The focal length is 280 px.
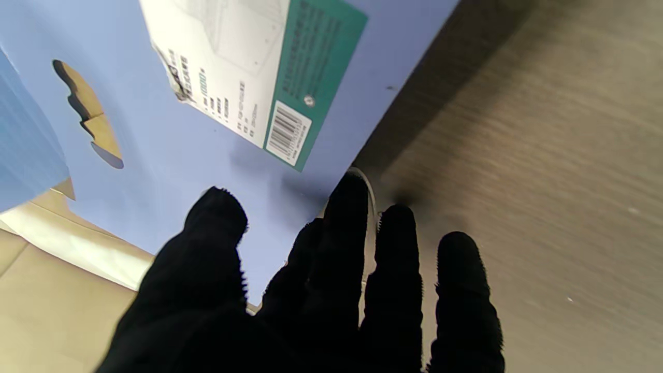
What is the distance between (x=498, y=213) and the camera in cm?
12.2

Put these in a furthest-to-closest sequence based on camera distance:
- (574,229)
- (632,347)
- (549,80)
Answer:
(632,347) → (574,229) → (549,80)

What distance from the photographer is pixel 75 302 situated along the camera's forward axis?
493 mm

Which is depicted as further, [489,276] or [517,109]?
[489,276]

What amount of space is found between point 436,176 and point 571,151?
0.149 feet

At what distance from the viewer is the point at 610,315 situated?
0.133 m

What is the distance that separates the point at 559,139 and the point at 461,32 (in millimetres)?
48

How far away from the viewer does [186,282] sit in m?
0.063

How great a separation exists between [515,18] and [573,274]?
0.381 ft

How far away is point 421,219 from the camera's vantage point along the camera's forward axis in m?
0.146

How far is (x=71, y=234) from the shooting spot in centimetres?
58.2

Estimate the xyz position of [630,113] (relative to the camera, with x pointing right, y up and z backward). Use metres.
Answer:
(0.088, 0.022, -0.079)

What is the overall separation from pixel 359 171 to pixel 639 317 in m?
0.145

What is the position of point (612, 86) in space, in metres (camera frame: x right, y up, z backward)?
(0.081, 0.029, -0.077)

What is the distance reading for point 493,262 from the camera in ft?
0.472

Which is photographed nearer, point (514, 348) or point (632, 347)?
point (632, 347)

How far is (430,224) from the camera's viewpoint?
0.146 m

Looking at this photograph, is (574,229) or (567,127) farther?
(574,229)

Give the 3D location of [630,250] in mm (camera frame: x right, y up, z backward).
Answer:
(119, -23, -106)

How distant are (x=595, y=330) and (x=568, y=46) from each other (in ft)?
0.500

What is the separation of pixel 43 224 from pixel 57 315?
0.230 meters

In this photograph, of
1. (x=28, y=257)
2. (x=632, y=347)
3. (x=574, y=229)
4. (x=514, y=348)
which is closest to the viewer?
(x=574, y=229)

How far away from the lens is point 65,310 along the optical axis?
48.3 cm
